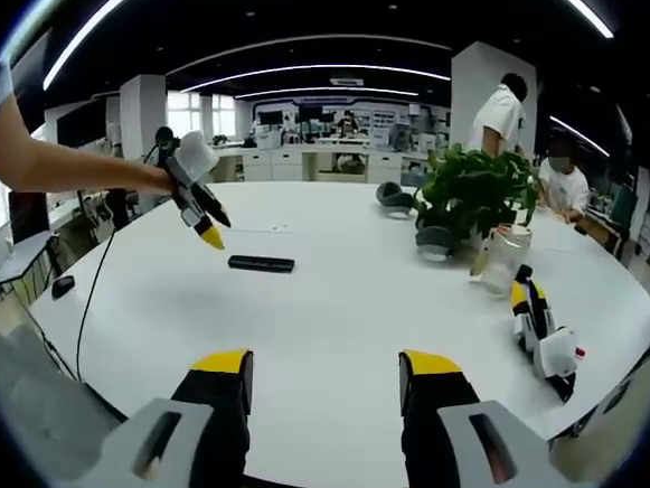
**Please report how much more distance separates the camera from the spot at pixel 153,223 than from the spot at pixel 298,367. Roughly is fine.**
about 436 mm

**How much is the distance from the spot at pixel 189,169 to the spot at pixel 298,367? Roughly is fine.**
about 333 mm

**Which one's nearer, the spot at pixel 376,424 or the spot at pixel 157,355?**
the spot at pixel 376,424

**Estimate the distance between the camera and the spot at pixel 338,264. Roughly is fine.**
about 504 mm

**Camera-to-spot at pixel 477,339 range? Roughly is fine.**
about 305 mm

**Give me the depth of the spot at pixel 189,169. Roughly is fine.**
about 312 mm

